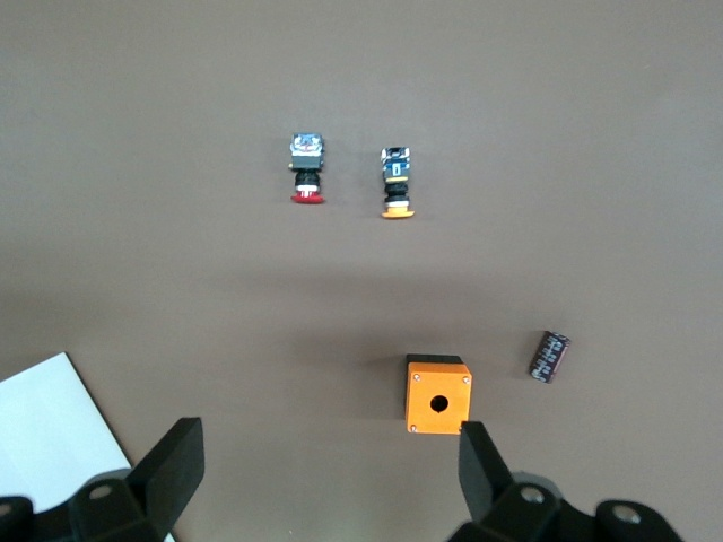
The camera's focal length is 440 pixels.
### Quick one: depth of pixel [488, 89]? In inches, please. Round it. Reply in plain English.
The distance from the camera to pixel [488, 89] is 20 in.

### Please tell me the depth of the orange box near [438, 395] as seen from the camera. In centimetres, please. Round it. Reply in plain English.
The camera sees the orange box near [438, 395] at a depth of 52 cm.

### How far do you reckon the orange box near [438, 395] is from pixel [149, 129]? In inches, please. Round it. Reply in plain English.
The segment joining the orange box near [438, 395] and pixel [149, 129] has a length of 19 in.

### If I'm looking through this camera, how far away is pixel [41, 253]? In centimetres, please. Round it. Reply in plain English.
From the lens, pixel [41, 253] is about 55 cm away.

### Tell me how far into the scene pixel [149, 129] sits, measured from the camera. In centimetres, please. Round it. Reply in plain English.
Pixel [149, 129] sits 53 cm from the camera.

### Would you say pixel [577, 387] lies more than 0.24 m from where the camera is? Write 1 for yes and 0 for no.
1

